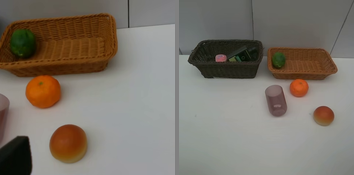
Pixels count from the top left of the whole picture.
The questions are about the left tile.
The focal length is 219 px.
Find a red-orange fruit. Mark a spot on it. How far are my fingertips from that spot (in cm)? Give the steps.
Where the fingertips would meet: pixel (114, 145), depth ≈ 12.0 cm
Red-orange fruit: pixel (68, 143), depth ≈ 36.9 cm
Ahead = object depth - fingertip depth = 36.9 - 12.0 = 24.9 cm
Right of the fingertips ≈ -6.7 cm
Down from the fingertips ≈ 6.0 cm
Total distance = sqrt(ahead^2 + right^2 + down^2) = sqrt(24.9^2 + (-6.7)^2 + 6.0^2) = 26.5 cm
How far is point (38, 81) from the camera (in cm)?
46.8
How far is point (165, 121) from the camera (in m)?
0.431
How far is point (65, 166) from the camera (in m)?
0.390
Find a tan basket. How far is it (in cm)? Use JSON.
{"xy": [55, 65], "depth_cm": 50.3}
